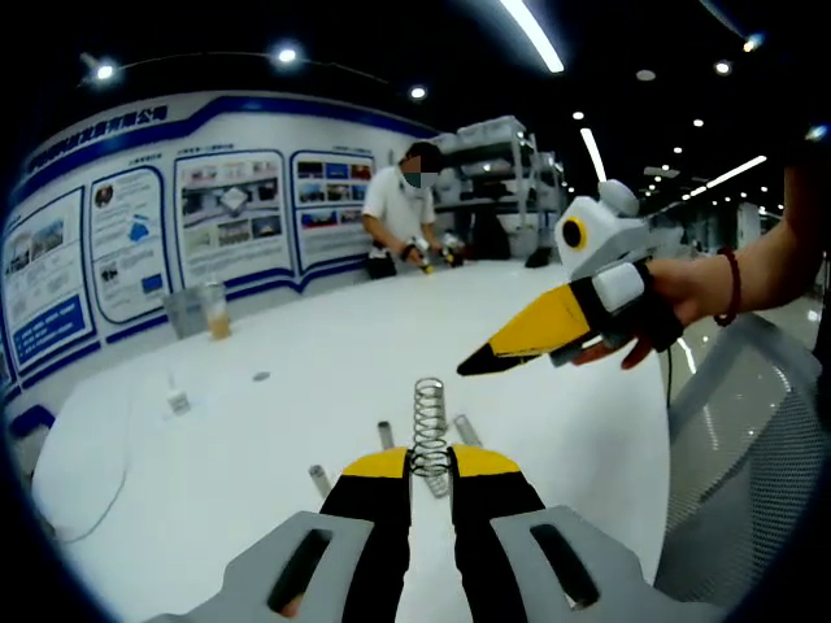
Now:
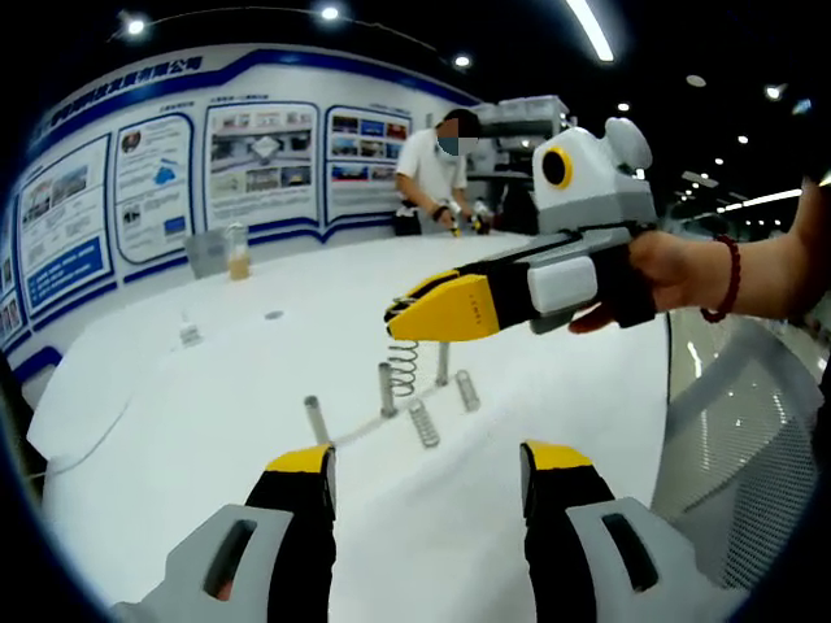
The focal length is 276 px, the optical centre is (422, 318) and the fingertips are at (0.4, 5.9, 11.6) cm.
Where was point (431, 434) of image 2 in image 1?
[441, 483]
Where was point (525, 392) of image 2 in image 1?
[528, 428]
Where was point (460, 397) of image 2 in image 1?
[461, 441]
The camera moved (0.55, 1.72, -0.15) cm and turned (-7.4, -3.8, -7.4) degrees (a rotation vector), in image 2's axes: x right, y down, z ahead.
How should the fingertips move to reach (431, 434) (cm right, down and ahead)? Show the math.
In image 1: (441, 483)
Lens distortion: too large to triangulate
Depth: about 23.4 cm
Right of the camera: about 0.9 cm
Down from the camera: about 10.5 cm
From the fingertips = (right, down, depth) - fingertips = (0.9, 10.5, 23.4) - (0.4, 5.9, 11.6) = (0.5, 4.6, 11.8) cm
Would closing now pinch that exact spot? no
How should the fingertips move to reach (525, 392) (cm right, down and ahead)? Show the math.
In image 1: (528, 428)
Lens distortion: too large to triangulate
Depth: about 28.7 cm
Right of the camera: about 11.6 cm
Down from the camera: about 8.3 cm
From the fingertips = (right, down, depth) - fingertips = (11.6, 8.3, 28.7) - (0.4, 5.9, 11.6) = (11.2, 2.4, 17.1) cm
Would closing now pinch that exact spot? no
